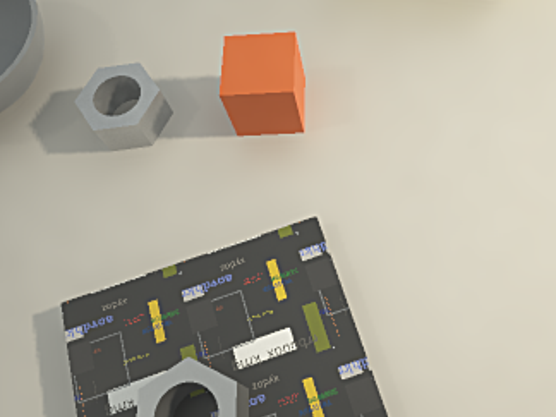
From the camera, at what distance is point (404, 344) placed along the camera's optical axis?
243 mm

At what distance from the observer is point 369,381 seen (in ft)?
0.747

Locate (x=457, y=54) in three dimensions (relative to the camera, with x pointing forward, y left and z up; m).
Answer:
(0.303, -0.098, 0.083)

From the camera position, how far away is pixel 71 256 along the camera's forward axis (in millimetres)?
291

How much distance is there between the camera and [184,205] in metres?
0.293

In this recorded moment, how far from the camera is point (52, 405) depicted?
261 mm

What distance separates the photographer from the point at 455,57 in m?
0.302

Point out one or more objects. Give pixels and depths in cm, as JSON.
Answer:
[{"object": "block", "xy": [263, 83], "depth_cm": 27.2}, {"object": "nut", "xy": [165, 404], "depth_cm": 22.7}]

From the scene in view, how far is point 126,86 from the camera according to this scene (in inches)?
12.46

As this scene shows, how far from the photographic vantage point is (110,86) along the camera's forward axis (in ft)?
1.028
